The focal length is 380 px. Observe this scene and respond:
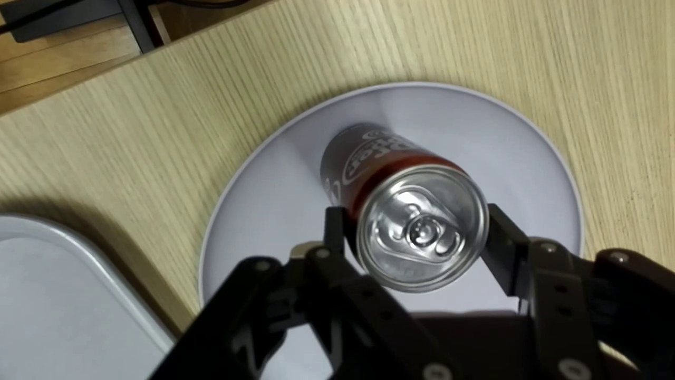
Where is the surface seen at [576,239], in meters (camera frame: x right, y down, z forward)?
(0.169, 0.039, 0.276)

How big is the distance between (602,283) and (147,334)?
0.253 meters

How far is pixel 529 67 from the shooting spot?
0.804 ft

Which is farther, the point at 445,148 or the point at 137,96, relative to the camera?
the point at 445,148

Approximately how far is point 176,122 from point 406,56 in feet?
0.465

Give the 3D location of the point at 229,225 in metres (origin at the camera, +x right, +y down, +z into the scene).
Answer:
(-0.070, 0.025, 0.241)

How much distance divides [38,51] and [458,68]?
3.269ft

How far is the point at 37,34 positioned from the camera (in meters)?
0.783

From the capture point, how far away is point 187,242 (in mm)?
250

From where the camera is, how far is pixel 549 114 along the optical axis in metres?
0.257

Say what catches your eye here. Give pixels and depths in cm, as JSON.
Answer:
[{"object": "dark red Dr Pepper can", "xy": [368, 159], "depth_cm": 17.0}, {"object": "pale grey-lavender round plate", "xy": [263, 210], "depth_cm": 24.6}]

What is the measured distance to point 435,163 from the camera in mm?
148

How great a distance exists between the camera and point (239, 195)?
23.5cm

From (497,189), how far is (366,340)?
0.689ft

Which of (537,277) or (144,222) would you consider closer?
(537,277)

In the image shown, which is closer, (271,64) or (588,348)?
(588,348)

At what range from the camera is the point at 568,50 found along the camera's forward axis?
24.5 cm

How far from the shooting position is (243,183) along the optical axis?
232mm
